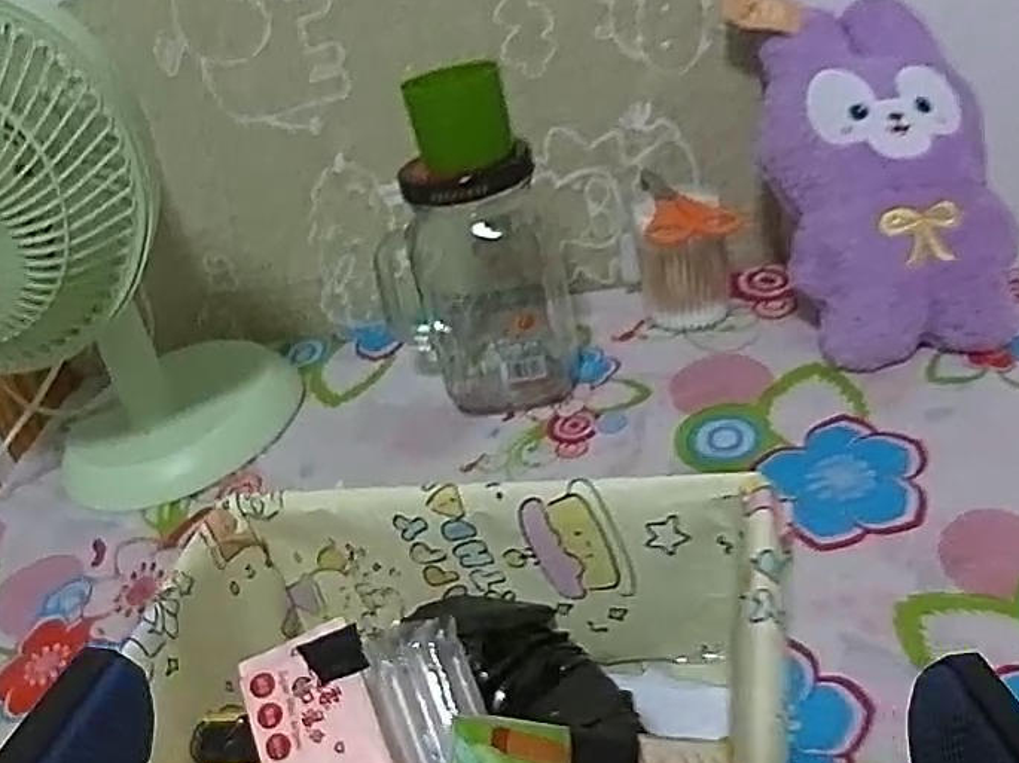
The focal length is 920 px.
**If the picture were reflected across its vertical centre line, is the green lid then to the right or left of the purple plush rabbit?
A) right
B) left**
A) right

**To move the purple plush rabbit toward the middle of the image, do I slide it right or left?
A) right
B) left**
B) left

**Suppose a life-size photo of the green lid is scaled to the real-world size of the purple plush rabbit. Does it get reduced?
A) no
B) yes**
A) no

**When resizing the outline of the green lid to match the purple plush rabbit, would a scale factor above 1 be an error?
A) yes
B) no**
B) no

